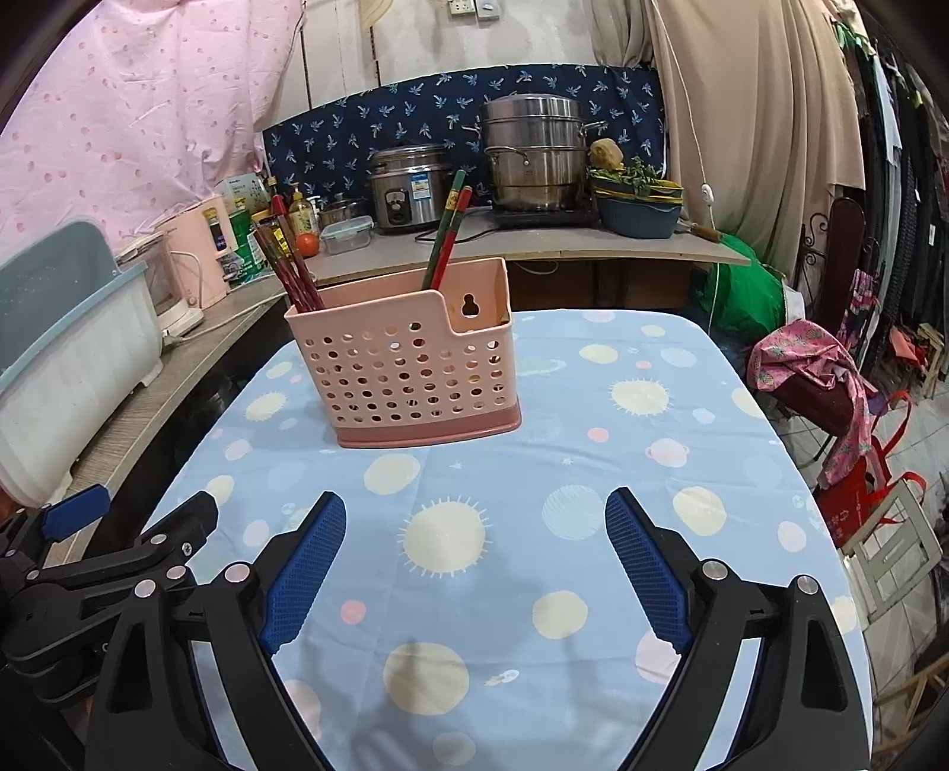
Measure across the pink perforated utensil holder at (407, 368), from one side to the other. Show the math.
Actual size ~ 16.0 cm
Opposite edges: (392, 274), (419, 444)
Apparent size = sqrt((419 - 392)**2 + (444 - 274)**2) = 172 px
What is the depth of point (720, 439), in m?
0.29
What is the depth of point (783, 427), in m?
1.10
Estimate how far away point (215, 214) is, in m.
0.61
